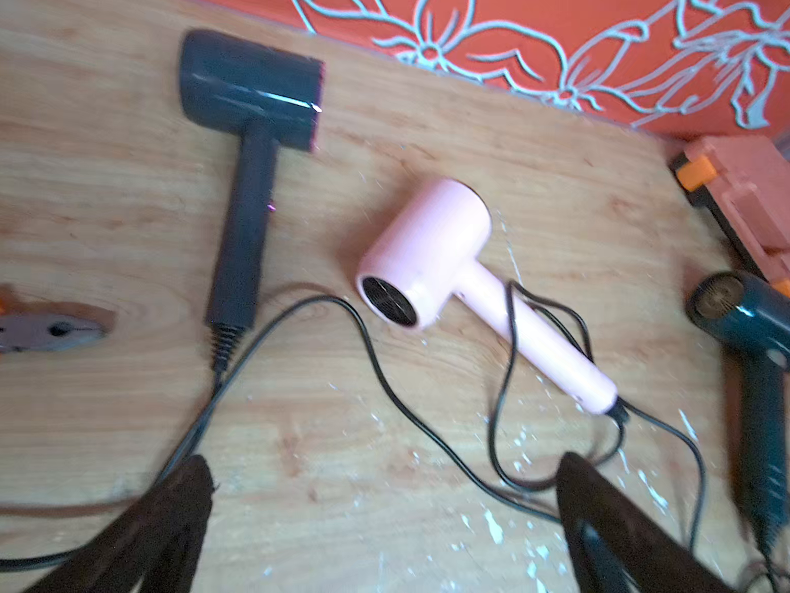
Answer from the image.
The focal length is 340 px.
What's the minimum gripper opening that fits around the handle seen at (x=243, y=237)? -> That'd be about 29 mm.
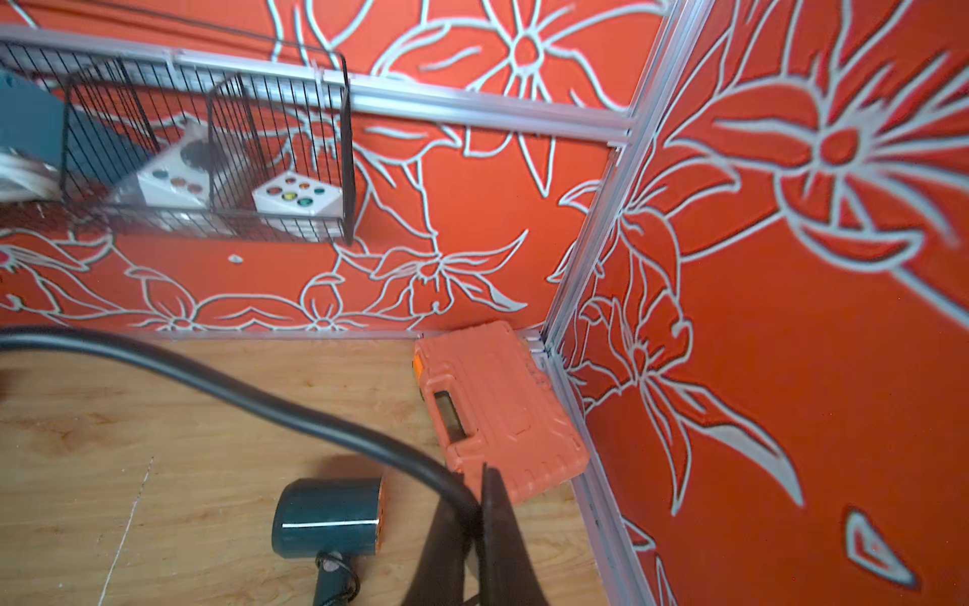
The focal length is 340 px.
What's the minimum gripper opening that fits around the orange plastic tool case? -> That'd be about 191 mm.
